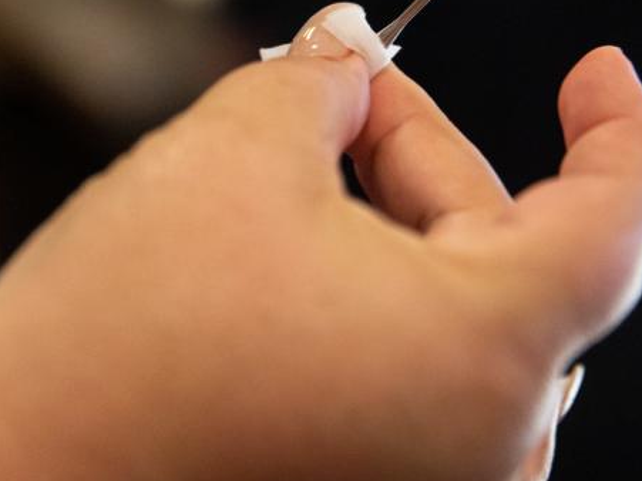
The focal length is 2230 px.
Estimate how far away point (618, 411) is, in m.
0.69
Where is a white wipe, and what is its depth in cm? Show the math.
Position in the image: (349, 37)
Edge pixels: (261, 50), (400, 47)
Apparent span = sqrt((400 - 261)^2 + (50 - 47)^2) = 139 px
Physical span: about 2.5 cm
Depth = focal length * physical span / apparent span = 2230 * 2.5 / 139 = 40.1 cm
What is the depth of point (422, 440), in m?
0.35
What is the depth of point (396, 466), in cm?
34.8
